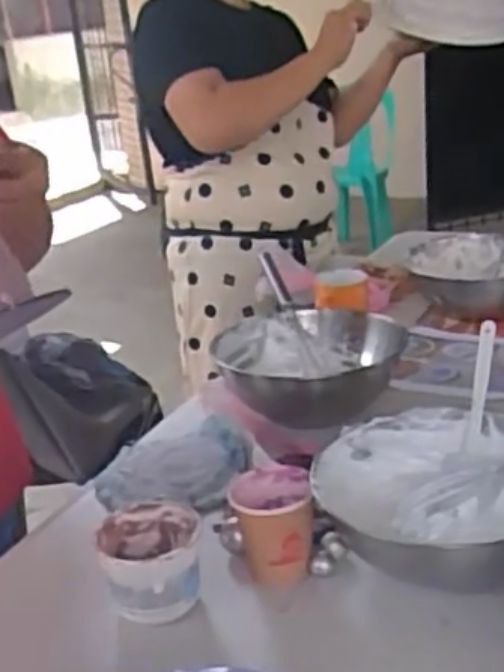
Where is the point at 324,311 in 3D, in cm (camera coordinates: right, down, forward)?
(9.6, -3.2, 116.8)

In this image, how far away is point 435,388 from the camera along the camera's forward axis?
3.668 ft

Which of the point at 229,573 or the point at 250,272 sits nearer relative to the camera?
the point at 229,573

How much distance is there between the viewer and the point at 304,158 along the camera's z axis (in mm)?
1551

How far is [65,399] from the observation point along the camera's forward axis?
1.738 meters

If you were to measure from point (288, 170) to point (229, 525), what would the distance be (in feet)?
2.678

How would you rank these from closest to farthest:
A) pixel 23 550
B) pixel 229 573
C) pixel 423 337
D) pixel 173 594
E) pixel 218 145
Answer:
pixel 173 594, pixel 229 573, pixel 23 550, pixel 423 337, pixel 218 145

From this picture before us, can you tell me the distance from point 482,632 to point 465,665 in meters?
0.040

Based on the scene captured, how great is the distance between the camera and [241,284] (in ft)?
5.140

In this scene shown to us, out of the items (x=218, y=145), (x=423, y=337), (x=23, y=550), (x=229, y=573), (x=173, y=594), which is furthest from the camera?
(x=218, y=145)

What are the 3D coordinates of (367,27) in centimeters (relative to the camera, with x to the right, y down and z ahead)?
(18.5, -48.9, 141.1)

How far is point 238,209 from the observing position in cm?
153.4

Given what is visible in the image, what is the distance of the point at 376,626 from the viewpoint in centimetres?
73.0

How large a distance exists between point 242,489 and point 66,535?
225 millimetres

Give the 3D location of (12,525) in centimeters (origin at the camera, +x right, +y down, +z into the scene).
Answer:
(-28.7, 22.8, 107.8)

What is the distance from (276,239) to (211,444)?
629 millimetres

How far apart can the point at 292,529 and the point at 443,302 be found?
61.1 cm

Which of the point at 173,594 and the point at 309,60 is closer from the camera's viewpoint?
the point at 173,594

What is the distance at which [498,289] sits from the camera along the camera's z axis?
125.1cm

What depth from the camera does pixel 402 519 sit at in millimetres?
782

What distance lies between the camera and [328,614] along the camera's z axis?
757 mm

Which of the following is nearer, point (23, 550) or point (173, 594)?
point (173, 594)

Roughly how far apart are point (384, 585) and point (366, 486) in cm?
10.6
